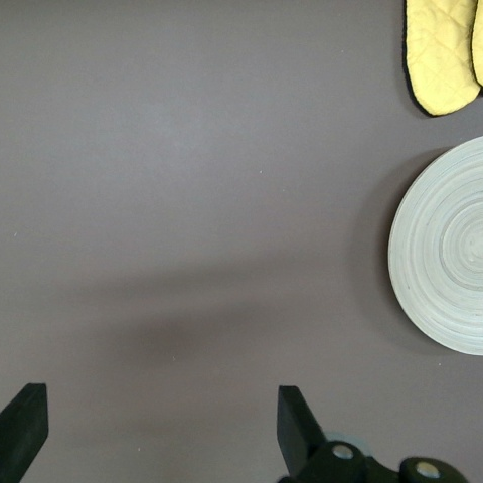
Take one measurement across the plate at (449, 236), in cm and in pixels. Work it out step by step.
Physical size ≈ 26.4 cm
Opposite edges: (448, 151), (448, 346)
Size in the image = 346 − 151 = 195 px
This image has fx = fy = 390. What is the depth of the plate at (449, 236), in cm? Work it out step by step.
Distance = focal length × physical size / size in the image = 390 × 26.4 / 195 = 52.8 cm
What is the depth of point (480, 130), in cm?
51.9
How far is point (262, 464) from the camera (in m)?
0.579
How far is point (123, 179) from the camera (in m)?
0.519
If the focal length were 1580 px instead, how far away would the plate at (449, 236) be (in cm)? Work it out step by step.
Distance = focal length × physical size / size in the image = 1580 × 26.4 / 195 = 213.9 cm
